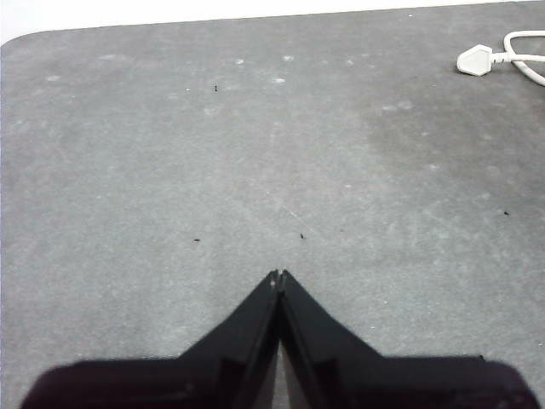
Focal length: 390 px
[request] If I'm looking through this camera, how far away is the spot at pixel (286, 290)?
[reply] 4 inches
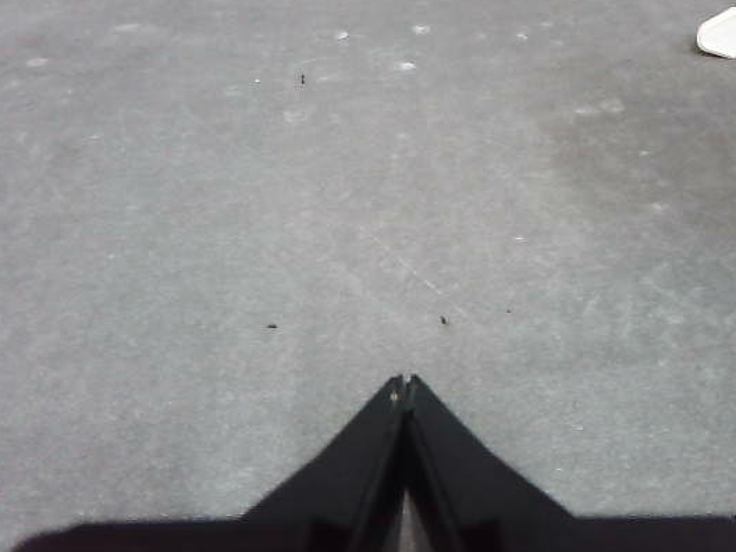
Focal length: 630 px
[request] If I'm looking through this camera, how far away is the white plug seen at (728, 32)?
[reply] 17 inches
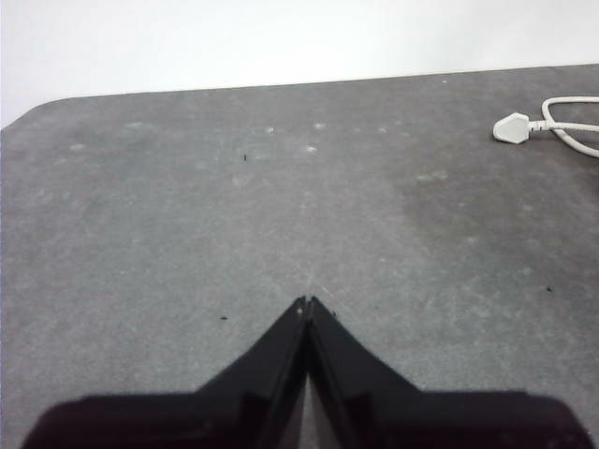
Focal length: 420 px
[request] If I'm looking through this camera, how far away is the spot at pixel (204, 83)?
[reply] 28 inches
